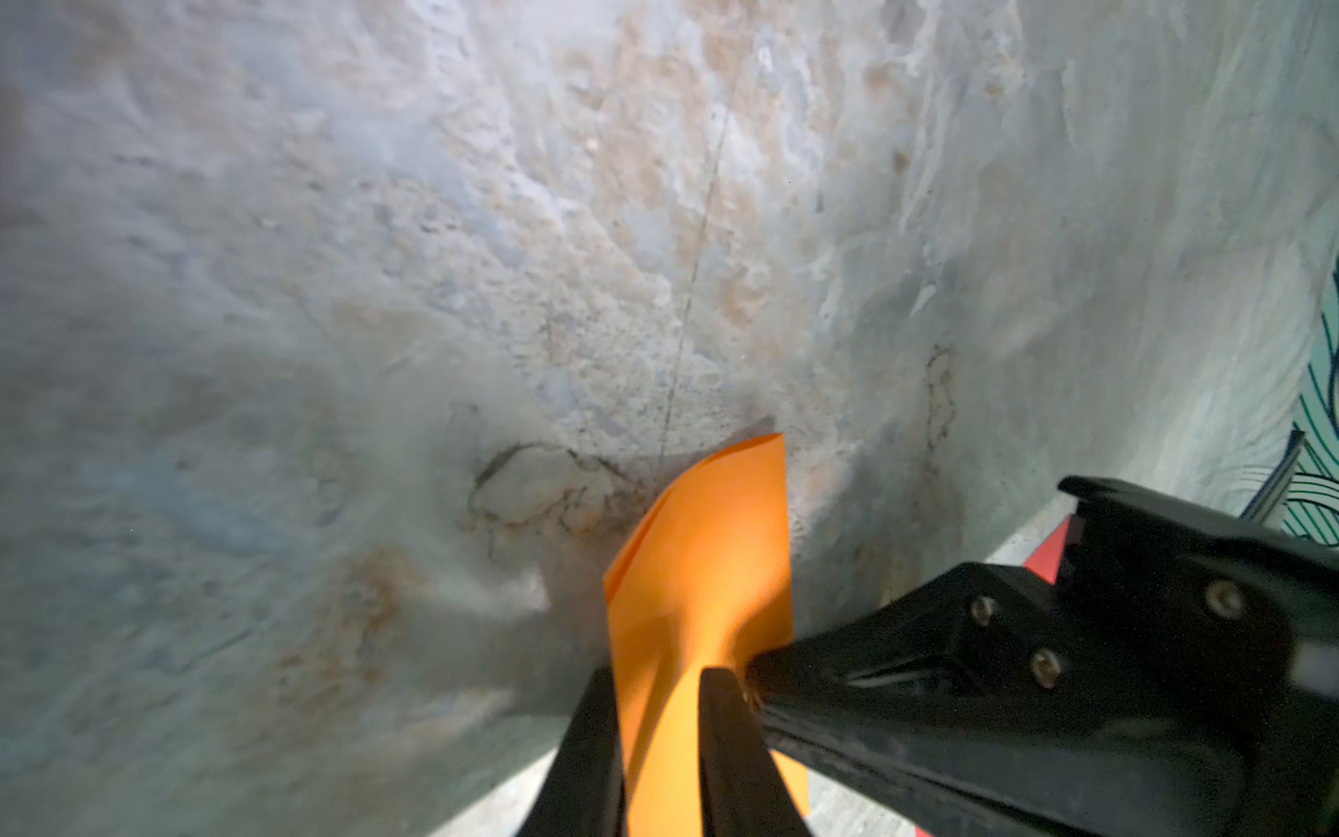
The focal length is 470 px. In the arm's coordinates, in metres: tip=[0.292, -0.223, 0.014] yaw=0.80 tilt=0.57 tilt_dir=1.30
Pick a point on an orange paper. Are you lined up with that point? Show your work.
Orange paper: at (699, 573)
Spot straight below the gripper: (653, 680)
Gap right in the image ~ 0.012 m
Gap up in the image ~ 0.019 m
Image right, in the arm's axes = (cos(yaw), sin(yaw)) = (cos(0.80), sin(0.80)) = (0.697, 0.717)
Image up, in the arm's axes = (-sin(yaw), cos(yaw)) = (-0.717, 0.697)
Move = gap right * image right + gap up * image up = 0.012 * (0.697, 0.717) + 0.019 * (-0.717, 0.697) = (-0.005, 0.022) m
New position = tip + move = (0.292, -0.223) + (-0.005, 0.022) = (0.287, -0.201) m
Length of the move = sqrt((-0.005)**2 + 0.022**2) = 0.023 m
Lined up (within 0.02 m)? 0.023 >= 0.02, so no
